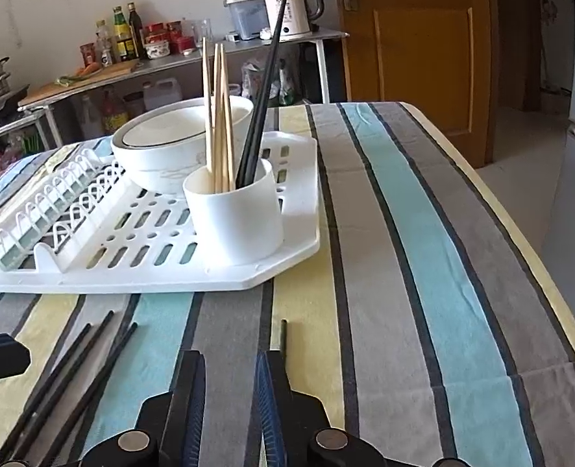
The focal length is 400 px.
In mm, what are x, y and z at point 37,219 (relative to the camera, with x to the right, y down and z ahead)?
(-294, -21, 410)

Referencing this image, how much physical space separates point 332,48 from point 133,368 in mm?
1515

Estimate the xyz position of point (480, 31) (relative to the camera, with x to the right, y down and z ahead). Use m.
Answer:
(0.919, -0.932, 1.523)

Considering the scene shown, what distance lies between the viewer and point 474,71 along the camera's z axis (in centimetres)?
162.5

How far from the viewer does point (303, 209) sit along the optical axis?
1.133 ft

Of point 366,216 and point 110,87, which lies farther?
point 110,87

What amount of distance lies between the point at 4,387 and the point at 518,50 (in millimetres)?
3367

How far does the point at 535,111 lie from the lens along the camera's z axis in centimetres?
272.4

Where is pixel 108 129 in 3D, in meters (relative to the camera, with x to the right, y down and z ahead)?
(-0.754, -0.463, 1.563)

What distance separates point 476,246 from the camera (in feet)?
1.01

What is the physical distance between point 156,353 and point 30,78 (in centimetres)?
180.8

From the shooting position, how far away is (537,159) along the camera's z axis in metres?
2.01

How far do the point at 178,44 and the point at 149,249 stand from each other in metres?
1.45

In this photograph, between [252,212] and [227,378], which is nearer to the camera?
[227,378]

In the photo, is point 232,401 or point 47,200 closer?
point 232,401

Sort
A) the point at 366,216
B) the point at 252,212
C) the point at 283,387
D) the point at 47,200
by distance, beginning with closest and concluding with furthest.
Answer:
1. the point at 283,387
2. the point at 252,212
3. the point at 366,216
4. the point at 47,200

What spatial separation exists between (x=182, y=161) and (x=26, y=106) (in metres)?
1.19

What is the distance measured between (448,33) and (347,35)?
0.54 m

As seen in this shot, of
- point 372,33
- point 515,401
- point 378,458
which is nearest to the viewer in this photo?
point 378,458

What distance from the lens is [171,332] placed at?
26.0cm

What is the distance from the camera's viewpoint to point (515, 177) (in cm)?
184.7

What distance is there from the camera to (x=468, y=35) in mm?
1525

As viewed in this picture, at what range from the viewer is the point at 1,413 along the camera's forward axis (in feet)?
0.66
